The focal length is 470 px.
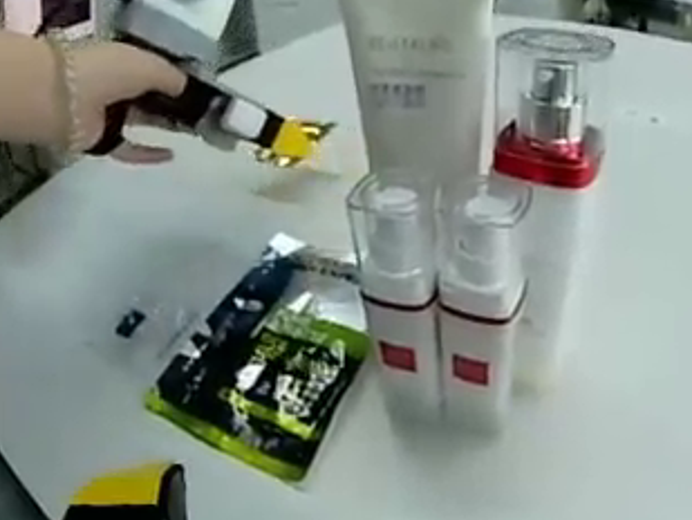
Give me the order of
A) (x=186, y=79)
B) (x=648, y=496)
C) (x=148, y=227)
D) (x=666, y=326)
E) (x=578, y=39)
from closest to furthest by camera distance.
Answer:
(x=578, y=39) → (x=648, y=496) → (x=666, y=326) → (x=186, y=79) → (x=148, y=227)

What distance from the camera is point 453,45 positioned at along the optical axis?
6.13 inches

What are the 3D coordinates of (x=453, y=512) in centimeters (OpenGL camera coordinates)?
(4.2, -11.0, -18.1)

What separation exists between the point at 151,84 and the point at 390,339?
0.219 m

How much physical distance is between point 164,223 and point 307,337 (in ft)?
0.722

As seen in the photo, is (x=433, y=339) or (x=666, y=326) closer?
(x=433, y=339)

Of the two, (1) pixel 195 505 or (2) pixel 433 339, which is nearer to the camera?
(2) pixel 433 339

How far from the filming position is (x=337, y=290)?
0.302 metres

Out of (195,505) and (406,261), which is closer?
(406,261)

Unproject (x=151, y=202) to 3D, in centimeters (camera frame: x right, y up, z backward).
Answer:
(-20.2, 5.7, -45.5)

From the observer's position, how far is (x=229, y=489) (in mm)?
208

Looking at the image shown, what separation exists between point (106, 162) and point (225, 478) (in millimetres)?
511

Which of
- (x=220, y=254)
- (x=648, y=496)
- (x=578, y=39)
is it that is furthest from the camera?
(x=220, y=254)

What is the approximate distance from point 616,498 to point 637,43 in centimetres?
92.7

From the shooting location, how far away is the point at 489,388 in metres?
0.182

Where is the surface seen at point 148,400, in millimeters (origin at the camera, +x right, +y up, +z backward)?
(-121, -81, -259)

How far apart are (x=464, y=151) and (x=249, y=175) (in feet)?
1.048

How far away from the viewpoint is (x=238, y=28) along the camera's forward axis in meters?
3.497

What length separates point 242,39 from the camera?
358.3cm

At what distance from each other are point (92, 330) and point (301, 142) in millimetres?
218

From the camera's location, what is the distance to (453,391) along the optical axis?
0.634 feet

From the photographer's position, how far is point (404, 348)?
185mm

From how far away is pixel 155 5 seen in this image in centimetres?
24.7
